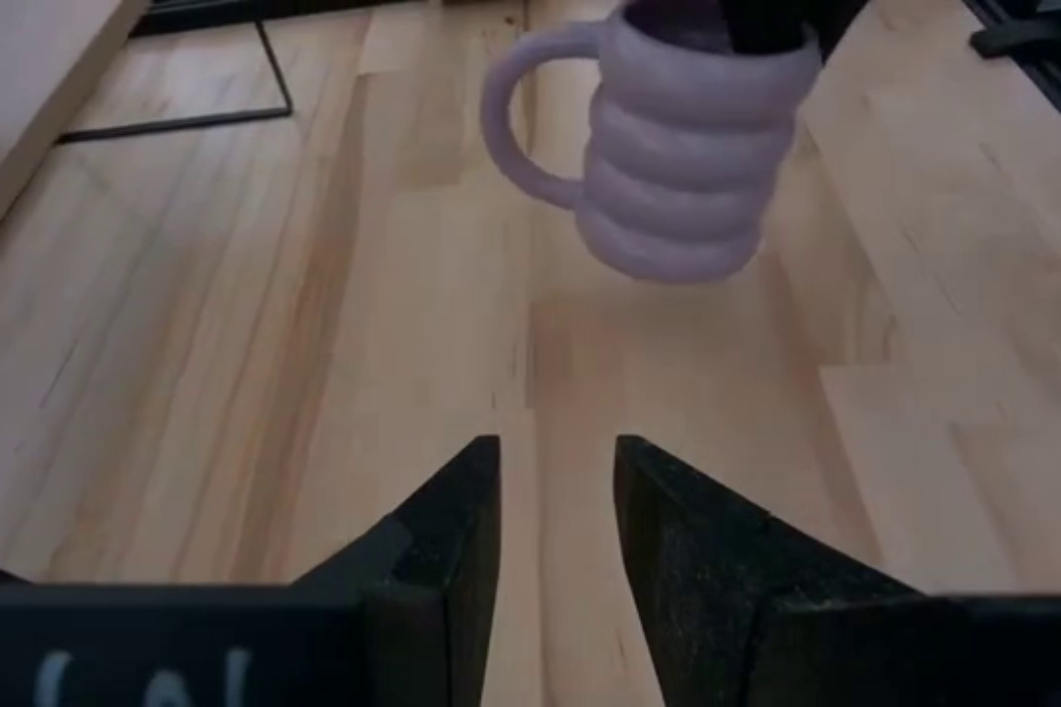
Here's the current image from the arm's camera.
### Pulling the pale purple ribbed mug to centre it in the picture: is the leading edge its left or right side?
left

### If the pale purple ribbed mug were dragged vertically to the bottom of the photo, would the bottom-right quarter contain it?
yes

